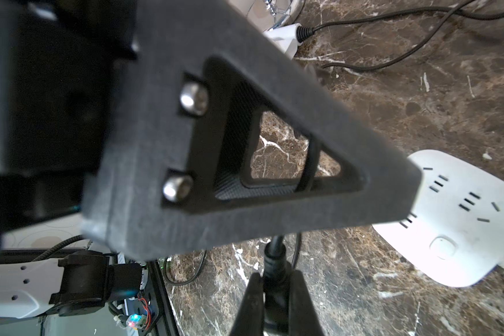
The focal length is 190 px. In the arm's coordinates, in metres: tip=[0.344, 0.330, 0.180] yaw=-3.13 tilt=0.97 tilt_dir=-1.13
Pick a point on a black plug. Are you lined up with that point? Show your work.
Black plug: at (274, 260)
Where the gripper would land, going straight down: (349, 269)
Gap right in the image ≈ 0.007 m, after correcting for the viewing angle (in raw pixels, the point is left of the landing spot)
Gap up in the image ≈ 0.010 m
Image right, in the arm's axes = (cos(yaw), sin(yaw)) = (cos(-3.13), sin(-3.13)) = (-1.000, -0.012)
Image up, in the arm's axes = (-sin(yaw), cos(yaw)) = (0.012, -1.000)
Move = gap right × image right + gap up × image up = 0.007 × (-1.000, -0.012) + 0.010 × (0.012, -1.000) = (-0.007, -0.010) m
Goal = tip + move = (0.344, 0.330) + (-0.007, -0.010) = (0.337, 0.320) m
Distance to move = √((-0.007)² + (-0.010)²) = 0.012 m
Lined up (within 0.02 m)? 0.012 < 0.02, so yes
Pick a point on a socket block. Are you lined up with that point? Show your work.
Socket block: at (468, 210)
Where the gripper would land, going straight down: (349, 269)
Gap right in the image ≈ 0.112 m
Gap up in the image ≈ 0.048 m
Image right, in the arm's axes = (cos(yaw), sin(yaw)) = (cos(-3.13), sin(-3.13)) = (-1.000, -0.012)
Image up, in the arm's axes = (-sin(yaw), cos(yaw)) = (0.012, -1.000)
Move = gap right × image right + gap up × image up = 0.112 × (-1.000, -0.012) + 0.048 × (0.012, -1.000) = (-0.111, -0.049) m
Goal = tip + move = (0.344, 0.330) + (-0.111, -0.049) = (0.233, 0.281) m
Distance to move = √((-0.111)² + (-0.049)²) = 0.121 m
Lined up (within 0.02 m)? 0.121 ≥ 0.02, so no
